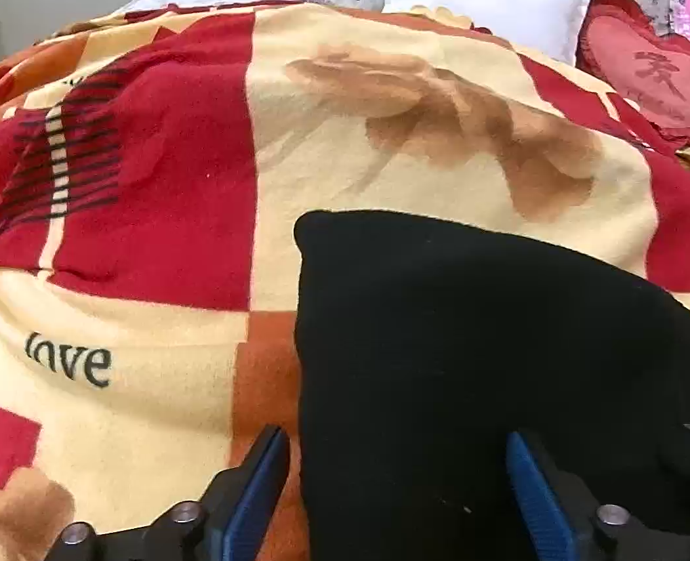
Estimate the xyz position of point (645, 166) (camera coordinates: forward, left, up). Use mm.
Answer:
(210, -197, 86)

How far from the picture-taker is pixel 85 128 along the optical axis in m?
0.196

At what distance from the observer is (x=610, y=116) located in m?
0.357

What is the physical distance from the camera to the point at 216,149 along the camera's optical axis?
0.204 meters

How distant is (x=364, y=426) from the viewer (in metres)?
0.093

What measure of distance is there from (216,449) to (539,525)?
4.57 inches

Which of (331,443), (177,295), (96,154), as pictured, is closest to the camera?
(331,443)

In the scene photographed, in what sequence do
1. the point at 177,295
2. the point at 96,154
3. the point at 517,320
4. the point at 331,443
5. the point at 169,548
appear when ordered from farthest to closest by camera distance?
the point at 96,154, the point at 177,295, the point at 517,320, the point at 331,443, the point at 169,548

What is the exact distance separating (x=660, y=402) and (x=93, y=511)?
23.4 centimetres

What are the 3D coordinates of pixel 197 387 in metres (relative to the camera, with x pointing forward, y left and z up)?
(0.144, 0.058, -0.039)

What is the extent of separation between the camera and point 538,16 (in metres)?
0.545

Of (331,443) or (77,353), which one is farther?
(77,353)

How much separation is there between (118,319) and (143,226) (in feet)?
0.190

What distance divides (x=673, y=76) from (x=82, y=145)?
96.1 cm

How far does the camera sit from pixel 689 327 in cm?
14.3

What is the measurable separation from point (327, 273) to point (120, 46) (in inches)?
17.55

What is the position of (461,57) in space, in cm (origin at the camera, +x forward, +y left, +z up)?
(30.4, -9.3, 19.8)

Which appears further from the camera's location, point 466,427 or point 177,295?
point 177,295

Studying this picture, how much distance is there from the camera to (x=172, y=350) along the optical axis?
0.494 feet

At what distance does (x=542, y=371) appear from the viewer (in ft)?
0.375

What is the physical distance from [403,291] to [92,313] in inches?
5.89

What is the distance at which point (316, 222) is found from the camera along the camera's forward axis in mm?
139

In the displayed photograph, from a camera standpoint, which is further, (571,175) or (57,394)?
(571,175)
